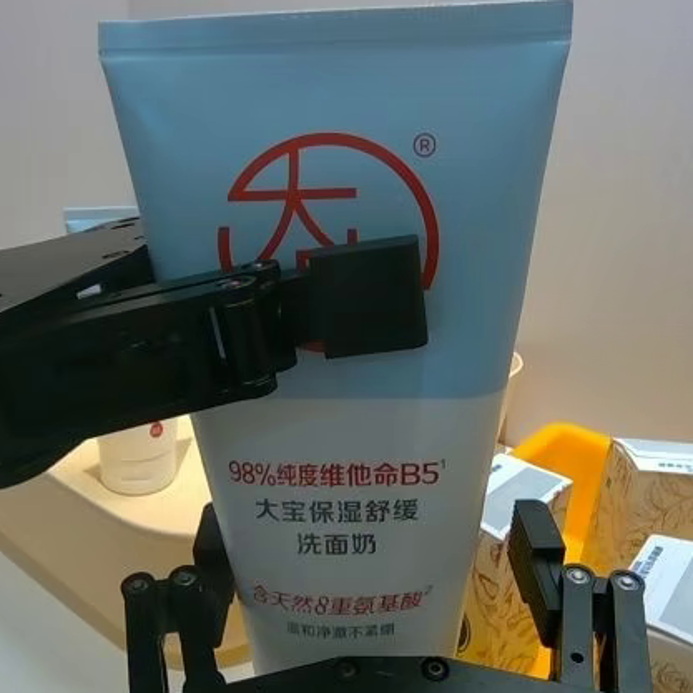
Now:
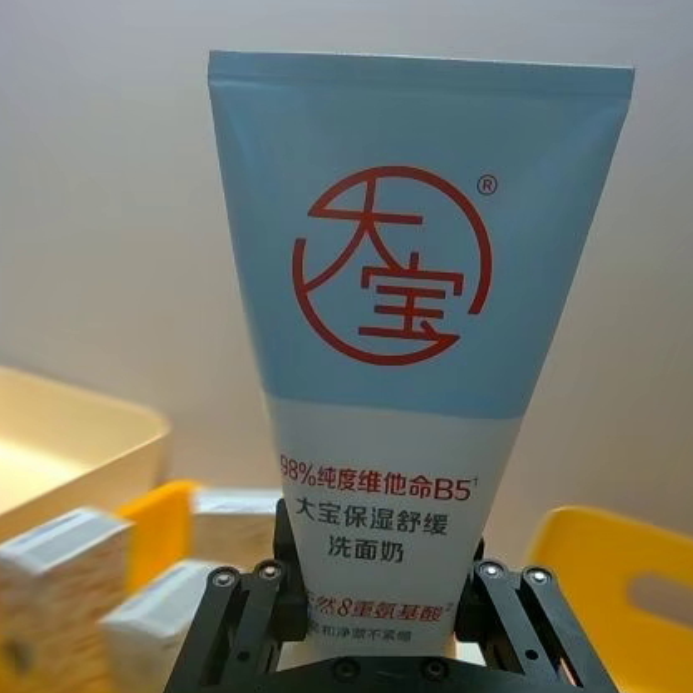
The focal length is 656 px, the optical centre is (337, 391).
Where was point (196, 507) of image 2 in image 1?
[635, 464]
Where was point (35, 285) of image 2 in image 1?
hidden
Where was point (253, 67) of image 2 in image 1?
moved
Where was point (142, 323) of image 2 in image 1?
hidden
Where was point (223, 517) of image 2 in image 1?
[672, 478]
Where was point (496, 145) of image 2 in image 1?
moved
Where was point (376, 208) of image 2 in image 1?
moved
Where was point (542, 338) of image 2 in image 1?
moved
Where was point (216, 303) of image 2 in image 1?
[594, 210]
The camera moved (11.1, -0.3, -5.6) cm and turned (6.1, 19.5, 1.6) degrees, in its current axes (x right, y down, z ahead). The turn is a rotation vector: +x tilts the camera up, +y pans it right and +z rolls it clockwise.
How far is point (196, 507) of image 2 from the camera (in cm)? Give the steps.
In image 1: (635, 464)
Lens distortion: small
With the camera's turn undone = (635, 464) rotated by (-6.1, -19.5, -1.6) degrees = (399, 522)
Parallax in x = 399 − 196 = 203 px
Pixels from centre = 399 − 337 = 62 px
Depth = (focal length × move right − pixels from centre × move ahead) / parallax = (656 × 11.1 − 62 × (-5.6)) / 203 = (7281.6 − (-347.2)) / 203 = 7628.8 / 203 = 37.6 cm
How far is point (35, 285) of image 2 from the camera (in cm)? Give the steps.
In image 1: hidden, so can't triangulate
Estimated depth ≈ 60.9 cm
